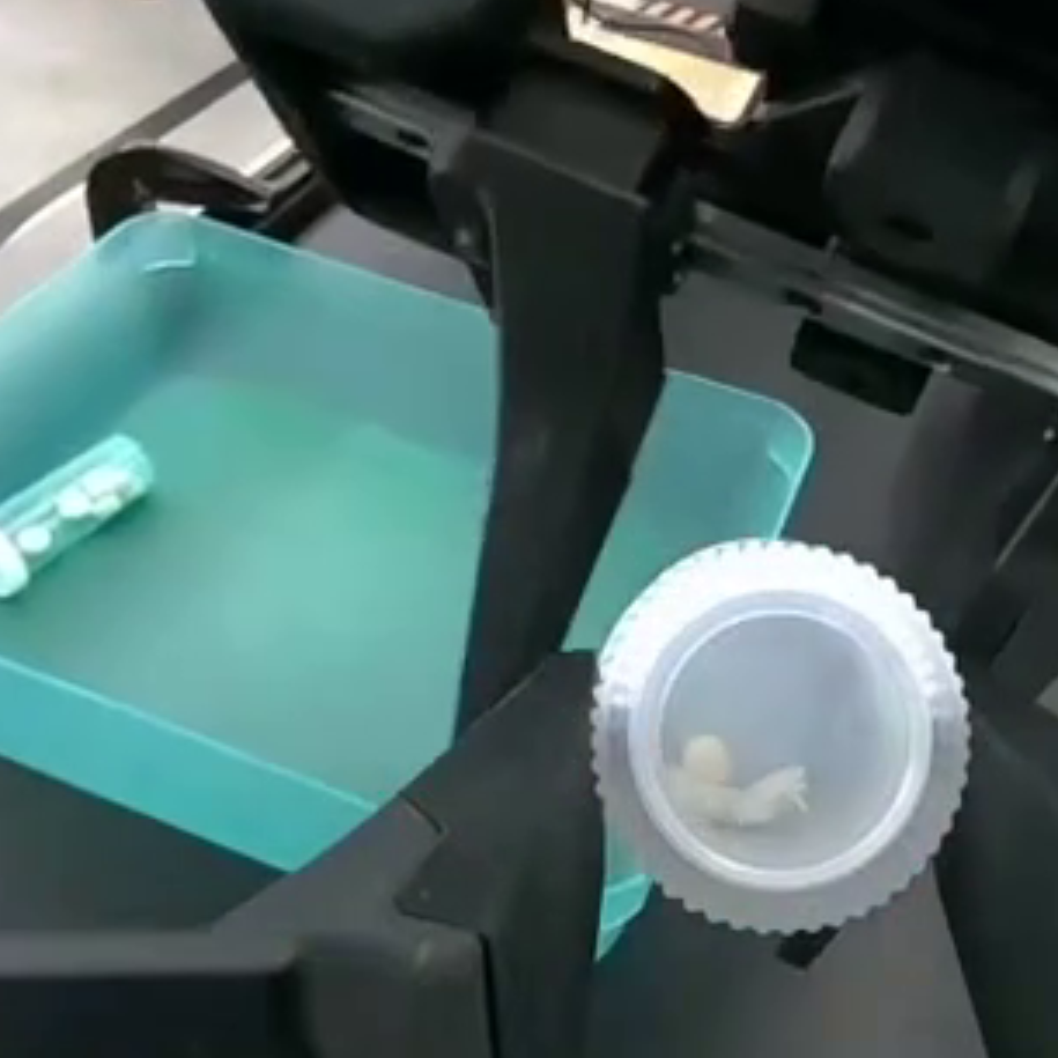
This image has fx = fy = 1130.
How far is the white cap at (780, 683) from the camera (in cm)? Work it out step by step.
Physical size ≈ 3.2 cm
Edge pixels: (780, 542), (780, 931)
Size in the image = 931 - 542 = 389 px
Distance = focal length * physical size / size in the image = 1130 * 3.2 / 389 = 9.3 cm
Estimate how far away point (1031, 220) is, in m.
0.136
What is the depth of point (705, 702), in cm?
9.4
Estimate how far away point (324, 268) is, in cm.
39.1
